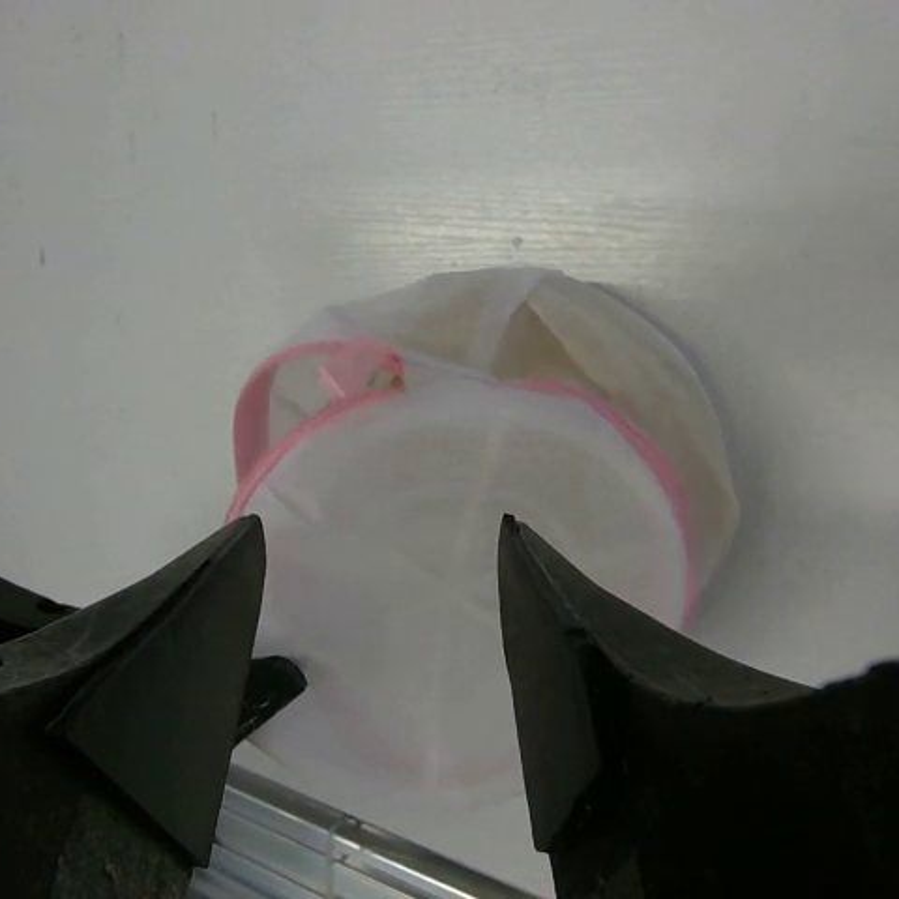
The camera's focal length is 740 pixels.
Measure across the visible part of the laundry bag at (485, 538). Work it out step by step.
True span ≈ 21.3 cm
Endpoints: (455, 274), (515, 790)
Apparent span = √((515 - 455)² + (790 - 274)²) = 519 px
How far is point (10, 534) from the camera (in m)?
0.54
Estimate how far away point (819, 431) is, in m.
0.28
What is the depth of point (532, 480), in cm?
21.6
